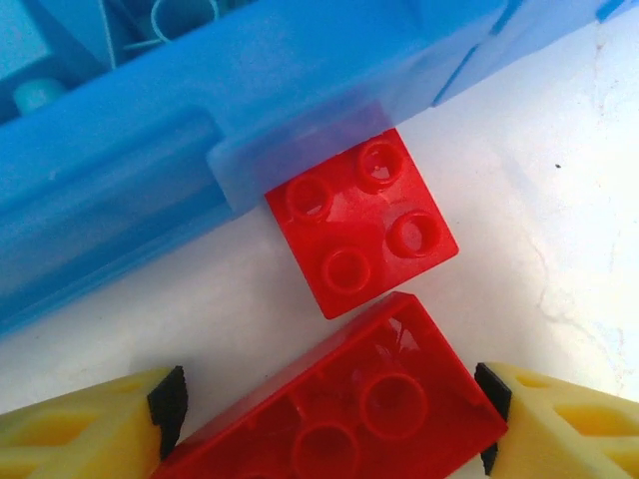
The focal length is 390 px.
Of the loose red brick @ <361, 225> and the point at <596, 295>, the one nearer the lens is the loose red brick @ <361, 225>.
